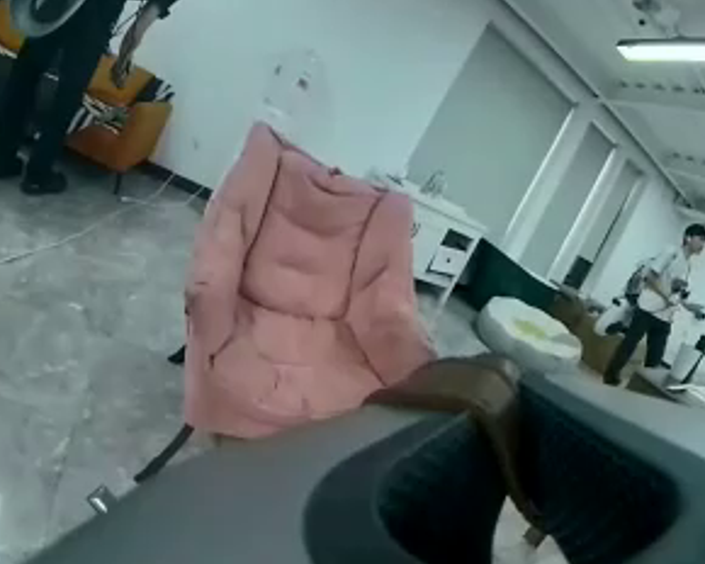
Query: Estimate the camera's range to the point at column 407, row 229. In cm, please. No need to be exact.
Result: I'd estimate 130 centimetres.
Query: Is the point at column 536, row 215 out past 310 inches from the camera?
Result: No.
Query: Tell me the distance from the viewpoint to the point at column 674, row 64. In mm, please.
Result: Around 1831 millimetres.
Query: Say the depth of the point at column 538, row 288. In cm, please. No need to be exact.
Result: 324 centimetres, roughly.
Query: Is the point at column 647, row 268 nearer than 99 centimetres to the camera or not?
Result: No.
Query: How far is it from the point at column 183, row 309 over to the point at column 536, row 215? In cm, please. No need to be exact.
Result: About 335 centimetres.
